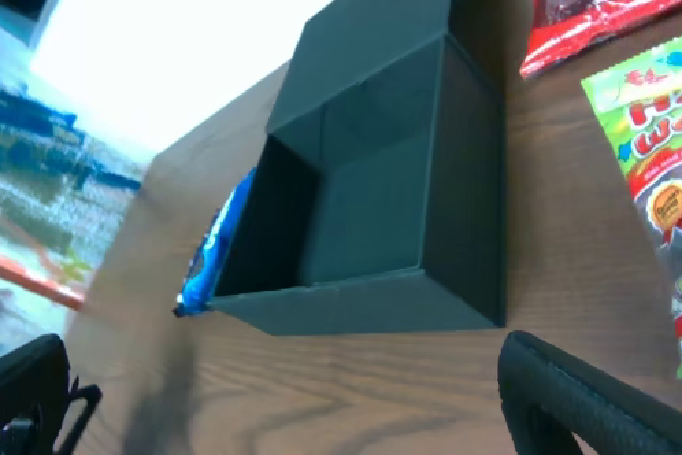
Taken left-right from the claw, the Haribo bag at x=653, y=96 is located 203mm right.
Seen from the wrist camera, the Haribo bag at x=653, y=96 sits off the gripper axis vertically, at 26mm up.
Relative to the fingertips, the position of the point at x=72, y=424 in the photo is lower.
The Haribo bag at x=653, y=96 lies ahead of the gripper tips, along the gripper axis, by 171mm.
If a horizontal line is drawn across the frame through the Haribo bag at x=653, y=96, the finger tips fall below it.
